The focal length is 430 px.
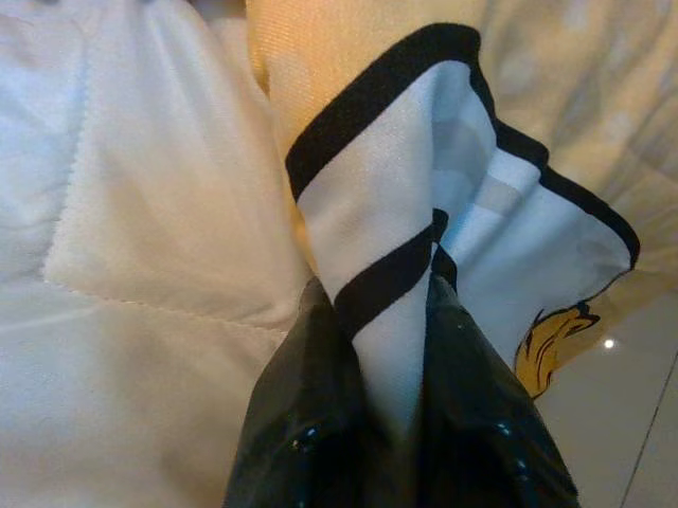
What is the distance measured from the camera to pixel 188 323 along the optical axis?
97 millimetres

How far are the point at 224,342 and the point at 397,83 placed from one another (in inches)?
2.62

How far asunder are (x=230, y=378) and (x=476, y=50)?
83mm

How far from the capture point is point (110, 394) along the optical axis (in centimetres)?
8.8

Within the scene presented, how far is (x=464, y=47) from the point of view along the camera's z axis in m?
0.07

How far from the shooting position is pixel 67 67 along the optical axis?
0.09m

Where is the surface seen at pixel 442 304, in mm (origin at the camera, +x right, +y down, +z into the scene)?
(16, 8, 70)

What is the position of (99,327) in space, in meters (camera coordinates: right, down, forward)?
(-0.051, 0.015, 0.091)

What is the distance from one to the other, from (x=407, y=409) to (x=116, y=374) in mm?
62

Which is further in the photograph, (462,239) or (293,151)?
(462,239)

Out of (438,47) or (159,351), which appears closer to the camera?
(438,47)

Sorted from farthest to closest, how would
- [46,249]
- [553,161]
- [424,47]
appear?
[553,161] → [46,249] → [424,47]

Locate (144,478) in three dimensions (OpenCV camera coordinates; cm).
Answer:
(-4.0, 4.5, 8.6)

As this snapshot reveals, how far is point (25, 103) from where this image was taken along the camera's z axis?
87mm

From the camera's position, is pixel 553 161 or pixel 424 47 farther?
pixel 553 161

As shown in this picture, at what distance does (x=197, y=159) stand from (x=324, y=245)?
4.5 centimetres

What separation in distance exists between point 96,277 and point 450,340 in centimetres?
7.3

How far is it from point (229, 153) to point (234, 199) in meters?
0.01

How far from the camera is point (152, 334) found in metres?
0.09

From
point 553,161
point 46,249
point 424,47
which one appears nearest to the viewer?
point 424,47

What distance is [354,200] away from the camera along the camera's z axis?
0.208ft

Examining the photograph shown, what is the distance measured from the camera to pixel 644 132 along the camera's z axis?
12.6 cm

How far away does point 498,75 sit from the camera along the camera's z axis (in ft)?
0.31
